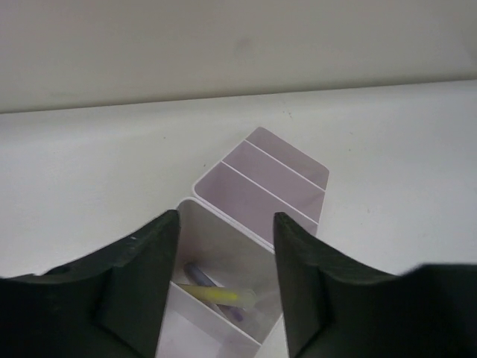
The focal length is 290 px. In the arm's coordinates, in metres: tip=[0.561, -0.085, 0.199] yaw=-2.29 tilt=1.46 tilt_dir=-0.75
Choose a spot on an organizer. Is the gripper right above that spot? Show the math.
Organizer: at (265, 178)
Going straight down, the gripper lands at: (192, 284)
Gap right in the image ≈ 0.057 m
Gap up in the image ≈ 0.090 m
Image right, in the arm's axes = (cos(yaw), sin(yaw)) = (cos(-2.29), sin(-2.29)) = (-0.659, -0.752)
Image up, in the arm's axes = (-sin(yaw), cos(yaw)) = (0.752, -0.659)
Move = gap right × image right + gap up × image up = 0.057 × (-0.659, -0.752) + 0.090 × (0.752, -0.659) = (0.030, -0.102) m
Goal = tip + move = (0.561, -0.085) + (0.030, -0.102) = (0.591, -0.187) m
Distance to move = √(0.030² + (-0.102)²) = 0.106 m
Lined up (within 0.02 m)? 0.106 ≥ 0.02, so no
